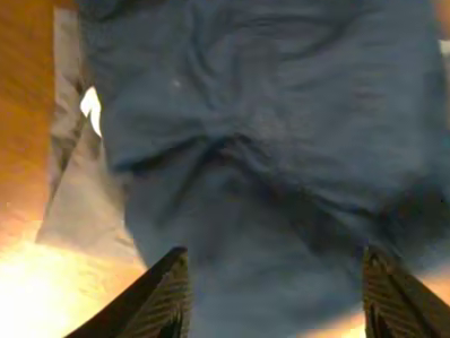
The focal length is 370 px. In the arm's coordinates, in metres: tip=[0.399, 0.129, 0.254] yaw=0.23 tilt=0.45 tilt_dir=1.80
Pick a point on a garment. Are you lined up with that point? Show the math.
Garment: pixel (264, 60)
Where the gripper would land: (278, 182)
Offset right in the image ≈ -0.010 m
Offset up in the image ≈ 0.080 m
Image right, in the arm's axes = (cos(yaw), sin(yaw)) = (cos(0.23), sin(0.23)) = (0.974, 0.228)
Image up, in the arm's axes = (-sin(yaw), cos(yaw)) = (-0.228, 0.974)
Move = offset right × image right + offset up × image up = -0.010 × (0.974, 0.228) + 0.080 × (-0.228, 0.974) = (-0.028, 0.076) m
Target = tip + move = (0.399, 0.129) + (-0.028, 0.076) = (0.371, 0.205) m
Length of the move = √((-0.028)² + 0.076²) = 0.081 m
Lined up (within 0.02 m)? 0.081 ≥ 0.02, so no
